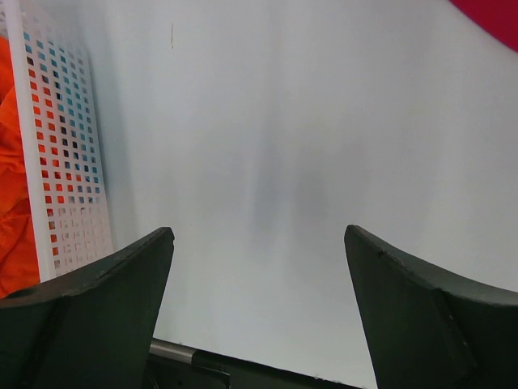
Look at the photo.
how far ahead of the gripper tips is the red cloth at (495, 15) along its axis
The red cloth at (495, 15): 163 mm.
do i go right to grab the red cloth at (495, 15)?
Yes
